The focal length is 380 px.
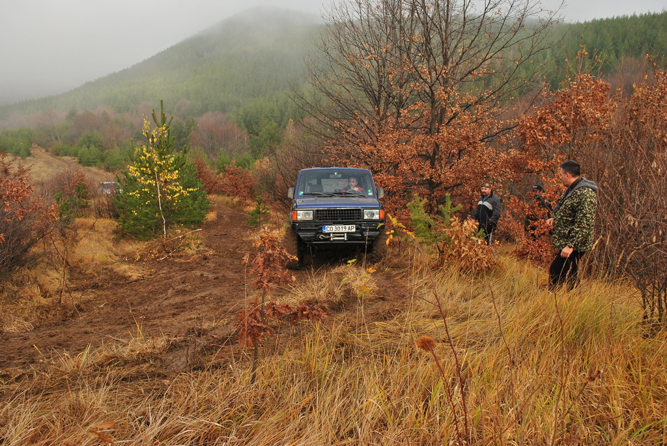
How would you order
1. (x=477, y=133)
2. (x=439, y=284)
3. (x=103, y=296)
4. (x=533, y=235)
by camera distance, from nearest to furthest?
1. (x=439, y=284)
2. (x=103, y=296)
3. (x=533, y=235)
4. (x=477, y=133)

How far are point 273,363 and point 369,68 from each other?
463 inches

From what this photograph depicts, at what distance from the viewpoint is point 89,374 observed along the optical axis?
2.79m

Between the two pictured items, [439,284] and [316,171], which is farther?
[316,171]

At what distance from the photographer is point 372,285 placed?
15.6ft

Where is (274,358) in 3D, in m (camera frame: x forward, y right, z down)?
(2.78, -0.43, 1.00)

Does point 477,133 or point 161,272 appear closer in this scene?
point 161,272

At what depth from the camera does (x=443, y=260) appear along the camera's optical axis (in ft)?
18.4

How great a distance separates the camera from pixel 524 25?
33.8 ft

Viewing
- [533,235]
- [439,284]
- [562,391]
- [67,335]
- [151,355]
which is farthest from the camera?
[533,235]

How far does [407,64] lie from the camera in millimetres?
10250

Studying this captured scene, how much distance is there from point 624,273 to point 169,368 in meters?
3.89

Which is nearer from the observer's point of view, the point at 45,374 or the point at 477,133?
the point at 45,374

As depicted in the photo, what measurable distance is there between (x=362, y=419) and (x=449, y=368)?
744 mm

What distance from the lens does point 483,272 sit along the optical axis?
17.0 feet

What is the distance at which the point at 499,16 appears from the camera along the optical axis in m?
10.3

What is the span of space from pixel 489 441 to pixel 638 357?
4.31ft

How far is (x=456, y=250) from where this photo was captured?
17.6 feet

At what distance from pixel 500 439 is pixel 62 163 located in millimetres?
57424

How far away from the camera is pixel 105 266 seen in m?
8.04

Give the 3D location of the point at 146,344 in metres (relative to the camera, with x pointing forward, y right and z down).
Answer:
(3.35, -1.66, 1.08)

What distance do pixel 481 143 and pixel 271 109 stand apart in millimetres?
71675

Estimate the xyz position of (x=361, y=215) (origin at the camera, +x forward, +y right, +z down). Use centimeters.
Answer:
(649, 49, -12)
